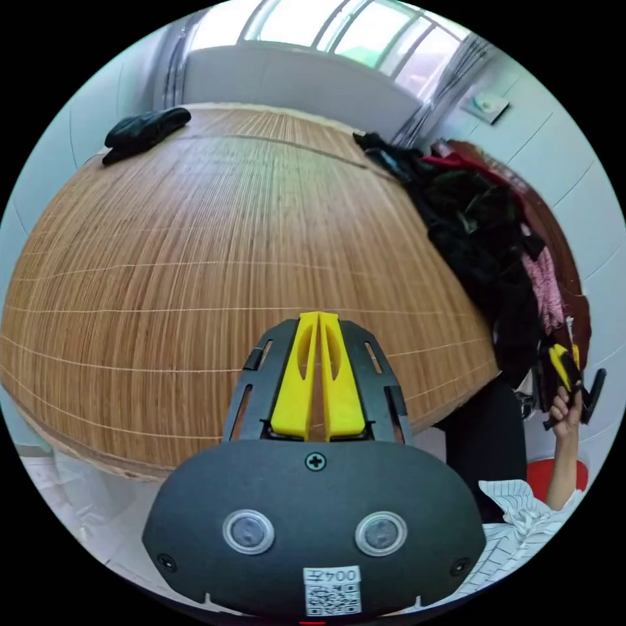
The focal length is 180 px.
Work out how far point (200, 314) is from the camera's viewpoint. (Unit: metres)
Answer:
0.208 m
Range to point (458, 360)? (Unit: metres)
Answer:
0.348 m
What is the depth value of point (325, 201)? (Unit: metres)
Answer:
0.386 m
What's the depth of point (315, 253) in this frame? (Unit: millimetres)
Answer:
308 mm
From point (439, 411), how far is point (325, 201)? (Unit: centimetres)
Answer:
51.6 cm
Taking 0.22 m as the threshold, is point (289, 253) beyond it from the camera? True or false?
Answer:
True
